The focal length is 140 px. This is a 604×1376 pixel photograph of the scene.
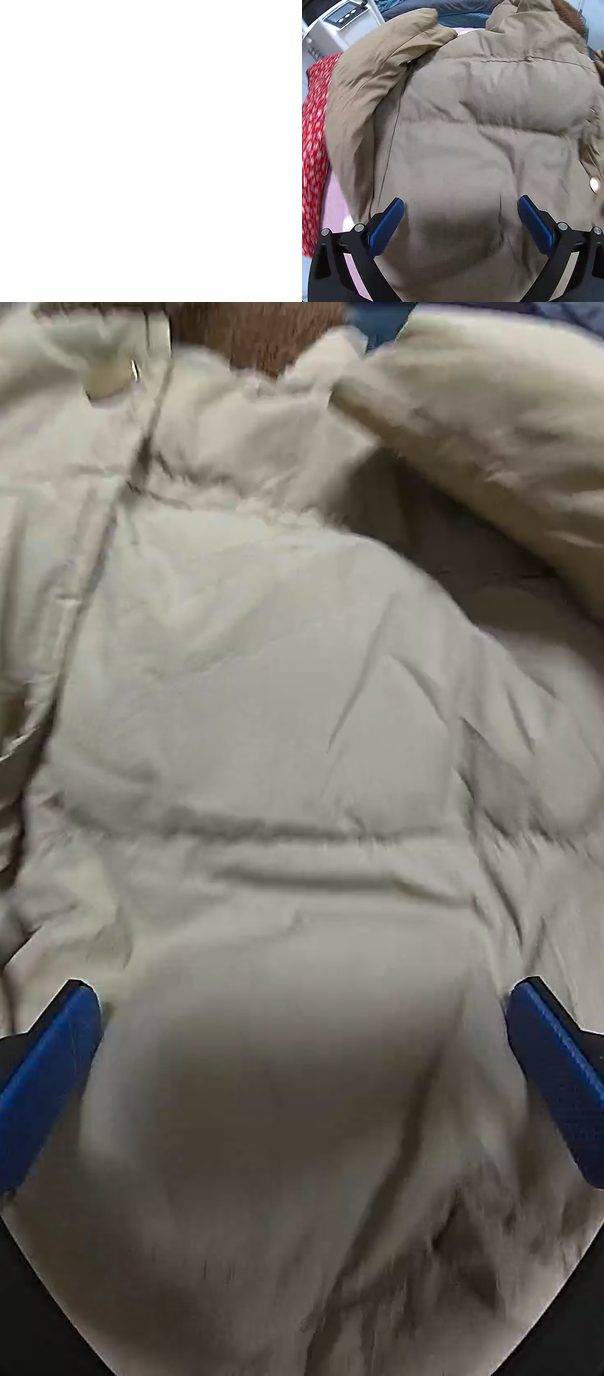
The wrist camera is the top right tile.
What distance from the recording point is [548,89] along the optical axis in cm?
10.9

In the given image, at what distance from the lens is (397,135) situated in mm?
152

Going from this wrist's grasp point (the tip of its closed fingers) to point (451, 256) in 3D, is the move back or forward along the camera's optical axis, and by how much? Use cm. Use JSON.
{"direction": "back", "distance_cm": 2.9}

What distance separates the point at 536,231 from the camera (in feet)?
0.221

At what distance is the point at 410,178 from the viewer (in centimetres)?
13.1

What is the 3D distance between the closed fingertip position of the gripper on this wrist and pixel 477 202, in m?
0.022

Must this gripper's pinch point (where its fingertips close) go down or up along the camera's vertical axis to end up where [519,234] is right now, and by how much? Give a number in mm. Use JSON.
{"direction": "down", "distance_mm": 31}

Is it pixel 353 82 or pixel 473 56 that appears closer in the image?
pixel 353 82

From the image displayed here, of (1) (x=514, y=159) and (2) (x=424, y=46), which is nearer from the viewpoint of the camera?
(1) (x=514, y=159)

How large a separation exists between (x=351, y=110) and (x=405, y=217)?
116mm

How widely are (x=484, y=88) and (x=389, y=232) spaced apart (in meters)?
0.147

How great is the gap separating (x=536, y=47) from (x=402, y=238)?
25.2cm

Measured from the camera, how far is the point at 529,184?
108mm

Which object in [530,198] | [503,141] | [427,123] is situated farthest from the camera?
[427,123]

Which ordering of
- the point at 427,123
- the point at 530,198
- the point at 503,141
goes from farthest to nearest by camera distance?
the point at 427,123
the point at 503,141
the point at 530,198

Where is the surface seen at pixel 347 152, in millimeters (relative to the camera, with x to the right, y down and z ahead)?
(-101, 1, 109)

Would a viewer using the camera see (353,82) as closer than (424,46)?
Yes

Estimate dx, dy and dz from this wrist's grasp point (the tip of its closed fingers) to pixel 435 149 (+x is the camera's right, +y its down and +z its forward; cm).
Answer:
(-2.4, -4.1, 0.7)

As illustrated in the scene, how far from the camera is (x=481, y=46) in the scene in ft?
0.481

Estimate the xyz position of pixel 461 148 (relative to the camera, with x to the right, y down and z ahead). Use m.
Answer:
(0.008, -0.002, 0.130)

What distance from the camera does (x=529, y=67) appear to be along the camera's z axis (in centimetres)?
11.5

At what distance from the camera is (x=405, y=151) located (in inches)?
5.63

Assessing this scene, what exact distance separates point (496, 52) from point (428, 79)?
3.56 inches

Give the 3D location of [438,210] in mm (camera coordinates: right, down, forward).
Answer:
(-13, 51, 116)

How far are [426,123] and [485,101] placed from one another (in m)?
0.064

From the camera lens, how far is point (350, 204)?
12.4 centimetres

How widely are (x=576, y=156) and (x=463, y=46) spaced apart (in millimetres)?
194
